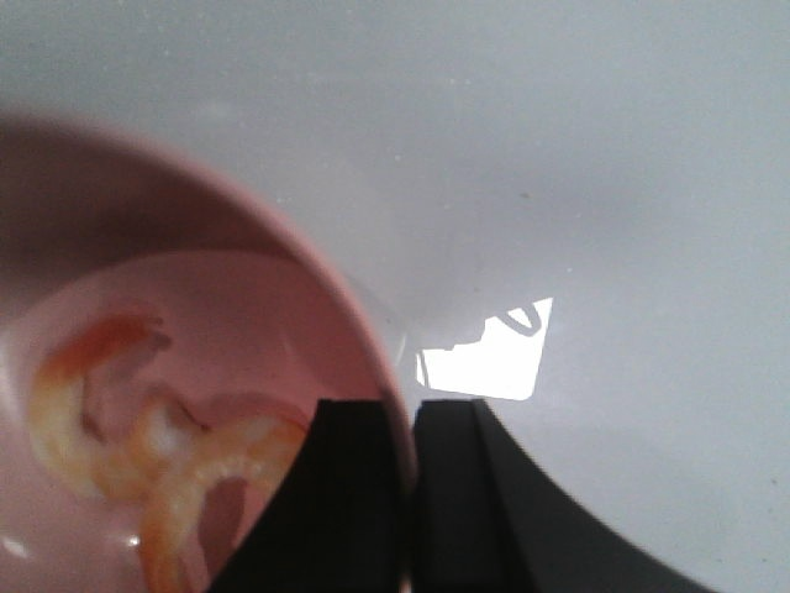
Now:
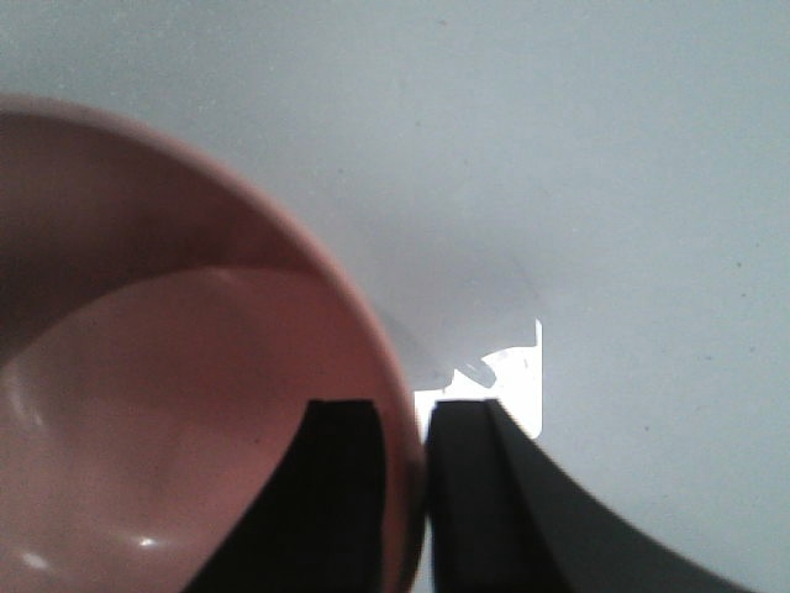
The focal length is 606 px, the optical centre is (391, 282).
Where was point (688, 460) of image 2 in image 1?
out of view
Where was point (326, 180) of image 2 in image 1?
[361, 310]
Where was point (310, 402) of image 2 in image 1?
on the gripper
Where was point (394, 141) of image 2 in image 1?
[440, 283]
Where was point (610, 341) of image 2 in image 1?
[618, 513]
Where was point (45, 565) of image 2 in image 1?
out of view
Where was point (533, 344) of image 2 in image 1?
hidden
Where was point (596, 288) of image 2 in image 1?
[617, 461]
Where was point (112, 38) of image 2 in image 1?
[160, 127]
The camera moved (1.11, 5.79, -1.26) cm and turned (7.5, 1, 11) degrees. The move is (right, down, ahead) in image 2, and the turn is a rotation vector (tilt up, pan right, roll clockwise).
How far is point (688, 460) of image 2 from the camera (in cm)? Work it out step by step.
Match in image 1: out of view, so can't triangulate
Estimated depth ≈ 18.7 cm
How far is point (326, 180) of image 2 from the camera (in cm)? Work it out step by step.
Match in image 1: (361, 310)
Lens distortion: small
Corrected for the turn = (361, 310) rotated by (-7.5, -1, -11) degrees = (364, 396)
Disparity in y = 396 - 180 = 216 px
Pixels from centre = 396 - 282 = 114 px
Depth = (focal length · move down - pixels from centre · move ahead) / disparity = (606 · 5.79 - 114 · (-1.26)) / 216 = (3508.74 - (-143.64)) / 216 = 3652.38 / 216 = 16.9 cm
